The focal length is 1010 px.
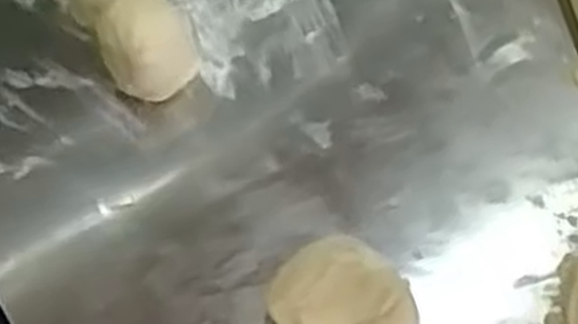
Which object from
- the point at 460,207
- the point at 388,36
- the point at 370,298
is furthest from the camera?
the point at 388,36

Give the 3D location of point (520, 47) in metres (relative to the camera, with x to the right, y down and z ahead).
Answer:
(0.137, -0.068, 0.592)

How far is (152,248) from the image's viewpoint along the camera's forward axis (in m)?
0.550

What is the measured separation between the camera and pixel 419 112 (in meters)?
0.575

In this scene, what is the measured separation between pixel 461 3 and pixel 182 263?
0.236m

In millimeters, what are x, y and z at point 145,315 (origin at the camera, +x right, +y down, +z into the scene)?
(-74, 80, 531)

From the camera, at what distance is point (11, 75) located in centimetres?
61.5

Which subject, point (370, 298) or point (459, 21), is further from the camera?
point (459, 21)

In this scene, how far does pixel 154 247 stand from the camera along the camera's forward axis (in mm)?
551

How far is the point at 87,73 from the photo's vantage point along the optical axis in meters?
0.616

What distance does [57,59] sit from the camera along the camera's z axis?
24.42 inches

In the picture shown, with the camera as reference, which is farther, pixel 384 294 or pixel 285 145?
pixel 285 145

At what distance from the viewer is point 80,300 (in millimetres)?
541

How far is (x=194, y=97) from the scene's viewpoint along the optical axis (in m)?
0.598

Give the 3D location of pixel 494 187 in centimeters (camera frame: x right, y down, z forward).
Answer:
(11.3, 1.4, 54.8)

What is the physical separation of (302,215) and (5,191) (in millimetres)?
170

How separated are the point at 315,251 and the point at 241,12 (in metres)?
0.184

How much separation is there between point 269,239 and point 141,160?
3.59 inches

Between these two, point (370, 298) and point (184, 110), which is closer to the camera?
point (370, 298)

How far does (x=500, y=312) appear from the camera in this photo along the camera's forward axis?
0.510m

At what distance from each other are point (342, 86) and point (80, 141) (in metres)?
0.154

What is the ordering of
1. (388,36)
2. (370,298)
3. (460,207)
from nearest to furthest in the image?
(370,298) < (460,207) < (388,36)

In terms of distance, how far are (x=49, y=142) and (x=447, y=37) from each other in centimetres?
24.0
